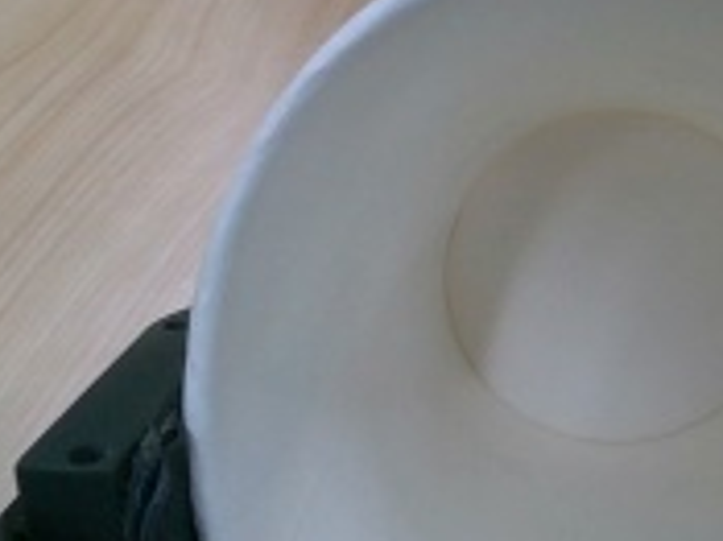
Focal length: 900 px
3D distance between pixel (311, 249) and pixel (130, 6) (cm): 19.2
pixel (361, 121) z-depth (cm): 8.4
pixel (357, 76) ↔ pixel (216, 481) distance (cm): 3.7
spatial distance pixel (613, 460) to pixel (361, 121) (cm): 6.7
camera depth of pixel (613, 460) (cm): 12.4
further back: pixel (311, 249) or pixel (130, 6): pixel (130, 6)
